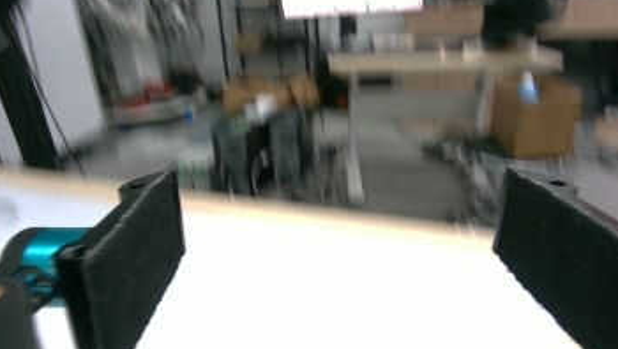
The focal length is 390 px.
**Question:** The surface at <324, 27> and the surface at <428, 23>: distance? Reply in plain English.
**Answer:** roughly 0.92 meters

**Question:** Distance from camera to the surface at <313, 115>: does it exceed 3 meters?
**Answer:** No

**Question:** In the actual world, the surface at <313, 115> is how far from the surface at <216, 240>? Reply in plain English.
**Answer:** Close to 1.62 meters.

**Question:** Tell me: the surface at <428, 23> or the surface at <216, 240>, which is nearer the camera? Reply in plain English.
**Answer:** The surface at <216, 240> is nearer the lens.

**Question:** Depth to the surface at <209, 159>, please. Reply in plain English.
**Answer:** Roughly 1.93 meters from the viewpoint.

